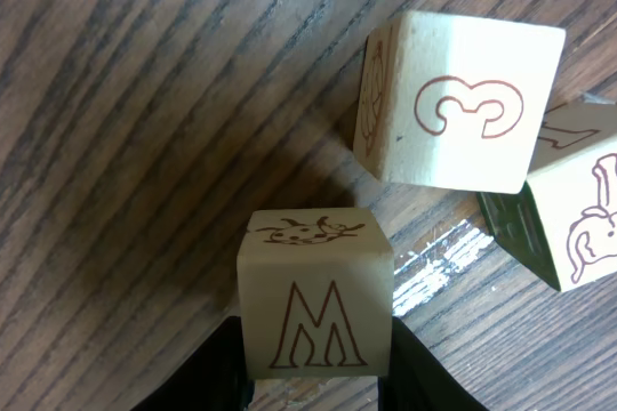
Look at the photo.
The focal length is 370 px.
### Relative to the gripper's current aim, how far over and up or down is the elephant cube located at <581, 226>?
2.2 inches to the right, 1.4 inches up.

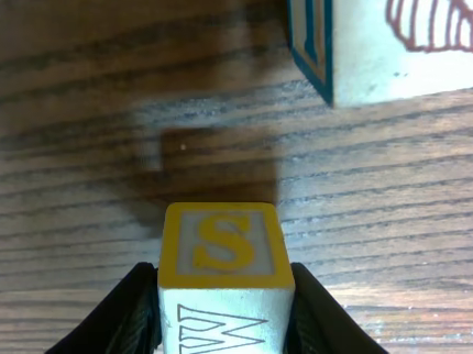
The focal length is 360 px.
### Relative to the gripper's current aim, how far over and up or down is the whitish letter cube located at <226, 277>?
0.2 inches to the right, 0.6 inches up.

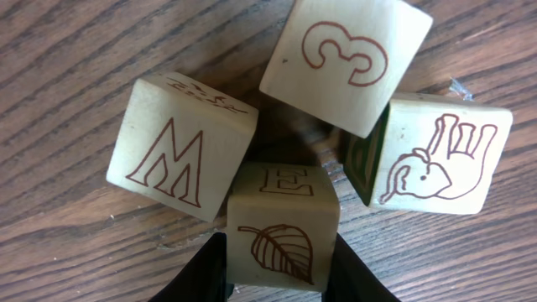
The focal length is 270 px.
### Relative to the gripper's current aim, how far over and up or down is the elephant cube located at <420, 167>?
1.6 inches to the right, 1.5 inches up.

